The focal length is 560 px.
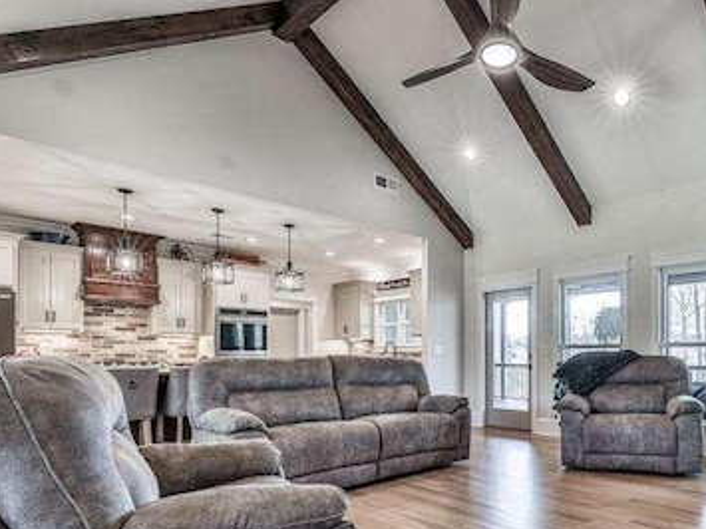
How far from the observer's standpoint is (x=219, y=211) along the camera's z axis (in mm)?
6607

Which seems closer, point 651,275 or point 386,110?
point 651,275

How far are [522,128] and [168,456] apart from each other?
190 inches

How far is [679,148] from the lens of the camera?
5.20 metres

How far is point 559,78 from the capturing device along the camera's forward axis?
3.91 m

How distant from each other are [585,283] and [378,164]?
117 inches

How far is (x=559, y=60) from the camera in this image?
5076 millimetres

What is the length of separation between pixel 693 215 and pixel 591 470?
2879 mm

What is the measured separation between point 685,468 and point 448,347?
12.8ft

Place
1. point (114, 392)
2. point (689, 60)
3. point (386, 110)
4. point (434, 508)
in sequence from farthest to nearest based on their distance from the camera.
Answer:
point (386, 110)
point (689, 60)
point (434, 508)
point (114, 392)

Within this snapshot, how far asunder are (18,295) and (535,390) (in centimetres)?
604

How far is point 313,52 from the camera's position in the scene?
6.47m

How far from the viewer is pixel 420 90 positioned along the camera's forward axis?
20.3 ft

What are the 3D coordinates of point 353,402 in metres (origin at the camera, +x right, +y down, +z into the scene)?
(0.02, 1.20, 4.72)

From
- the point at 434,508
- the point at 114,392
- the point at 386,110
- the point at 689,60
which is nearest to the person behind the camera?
the point at 114,392

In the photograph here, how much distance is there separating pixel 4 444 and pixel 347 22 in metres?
5.55

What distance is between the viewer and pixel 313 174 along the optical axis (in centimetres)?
653

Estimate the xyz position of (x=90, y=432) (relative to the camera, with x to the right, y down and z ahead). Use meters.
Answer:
(-0.61, 0.41, 1.40)

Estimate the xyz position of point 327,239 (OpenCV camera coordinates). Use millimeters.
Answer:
(-285, -298, 7688)

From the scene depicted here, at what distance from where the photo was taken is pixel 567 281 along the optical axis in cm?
663

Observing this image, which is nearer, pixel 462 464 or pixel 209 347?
pixel 462 464

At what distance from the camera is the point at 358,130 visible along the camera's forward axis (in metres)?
7.06
